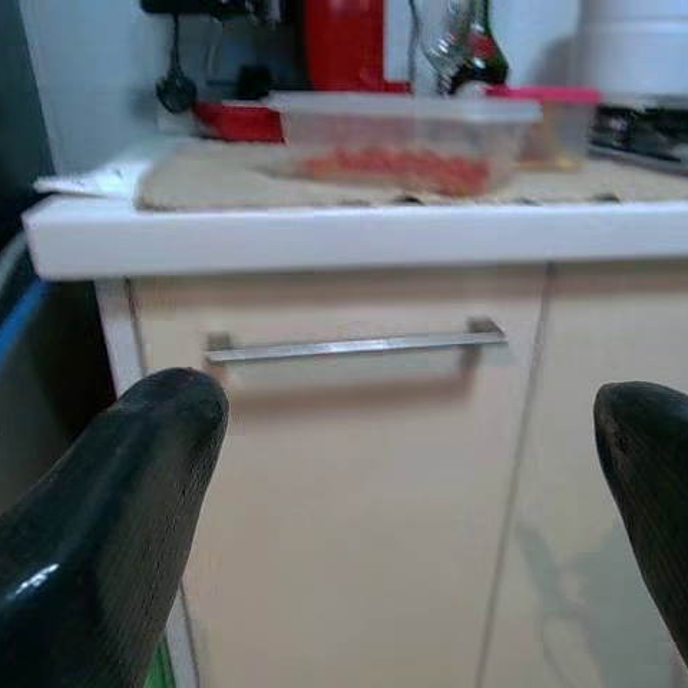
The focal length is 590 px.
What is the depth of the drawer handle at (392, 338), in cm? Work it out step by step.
Actual size ≈ 21.4 cm
Edges: (206, 349), (504, 332)
Apparent size = √((504 − 206)² + (349 − 332)²) = 298 px
Depth = focal length × actual size / apparent size = 590 × 21.4 / 298 = 42.4 cm
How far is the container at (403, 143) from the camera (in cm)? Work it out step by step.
Actual size ≈ 17.2 cm
Edges: (285, 138), (519, 149)
Apparent size = √((519 − 285)² + (149 − 138)²) = 234 px
Depth = focal length × actual size / apparent size = 590 × 17.2 / 234 = 43.4 cm
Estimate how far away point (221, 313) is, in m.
0.39
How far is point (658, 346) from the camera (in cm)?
47.8
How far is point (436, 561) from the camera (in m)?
0.55
